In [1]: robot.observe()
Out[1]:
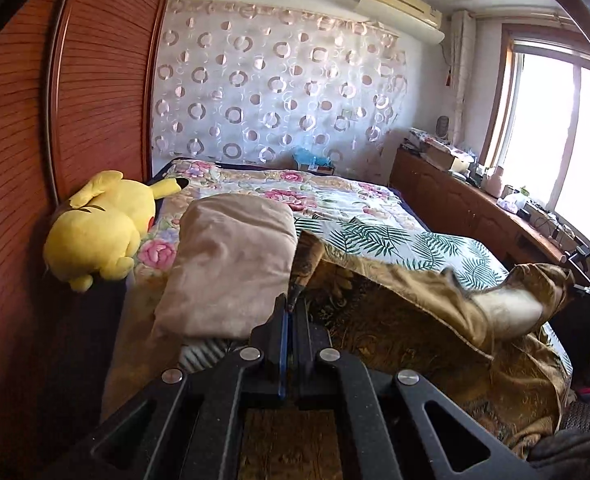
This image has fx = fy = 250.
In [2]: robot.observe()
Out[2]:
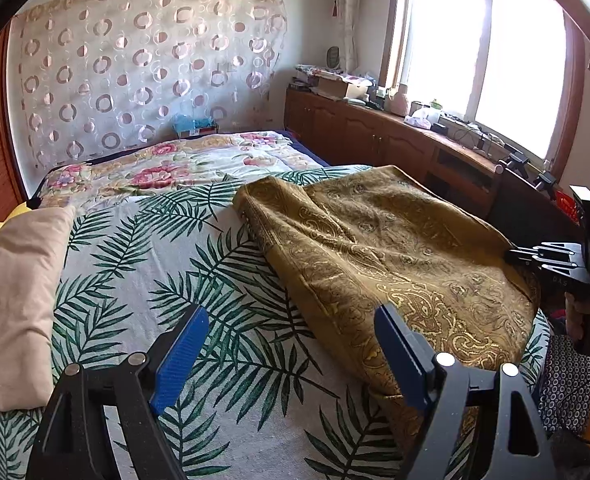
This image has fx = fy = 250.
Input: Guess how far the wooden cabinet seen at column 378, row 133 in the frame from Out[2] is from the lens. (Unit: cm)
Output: ~138 centimetres.
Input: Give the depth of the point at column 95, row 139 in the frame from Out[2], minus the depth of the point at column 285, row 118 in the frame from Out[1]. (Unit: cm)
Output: -58 centimetres.
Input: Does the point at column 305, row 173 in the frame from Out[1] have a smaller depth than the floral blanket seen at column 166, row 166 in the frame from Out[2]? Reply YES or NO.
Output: NO.
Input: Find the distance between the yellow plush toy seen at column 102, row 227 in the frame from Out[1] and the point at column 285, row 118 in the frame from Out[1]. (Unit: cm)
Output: ~178 centimetres.
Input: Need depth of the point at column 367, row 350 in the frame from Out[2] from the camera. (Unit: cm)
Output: ~14 centimetres.
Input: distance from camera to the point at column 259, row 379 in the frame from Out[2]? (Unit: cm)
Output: ~15 centimetres.
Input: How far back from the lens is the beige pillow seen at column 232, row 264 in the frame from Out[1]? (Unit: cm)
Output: ~28 centimetres.
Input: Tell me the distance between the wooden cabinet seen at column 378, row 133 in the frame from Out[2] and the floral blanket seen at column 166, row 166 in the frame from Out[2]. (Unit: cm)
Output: ~119 centimetres.
